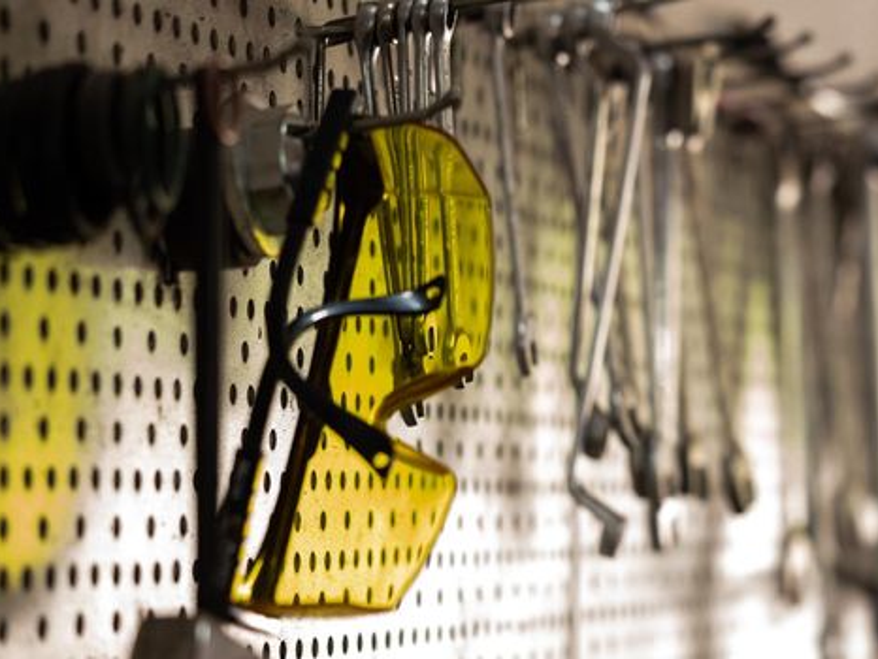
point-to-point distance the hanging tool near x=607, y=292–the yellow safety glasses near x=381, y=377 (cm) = 18.6
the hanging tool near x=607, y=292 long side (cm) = 20.6
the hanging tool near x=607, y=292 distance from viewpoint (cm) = 111.6
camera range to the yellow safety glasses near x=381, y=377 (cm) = 95.1
